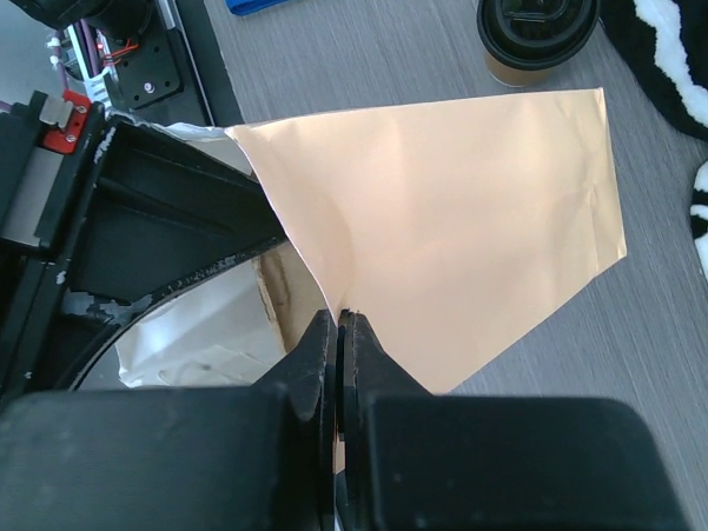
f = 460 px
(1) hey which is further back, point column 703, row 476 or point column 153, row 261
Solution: Point column 703, row 476 is farther.
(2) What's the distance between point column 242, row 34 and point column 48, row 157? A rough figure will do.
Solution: Just about 42 centimetres.
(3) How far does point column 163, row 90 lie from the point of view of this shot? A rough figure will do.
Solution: Estimated at 50 centimetres.
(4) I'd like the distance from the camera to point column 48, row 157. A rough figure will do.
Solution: It's about 13 centimetres away.
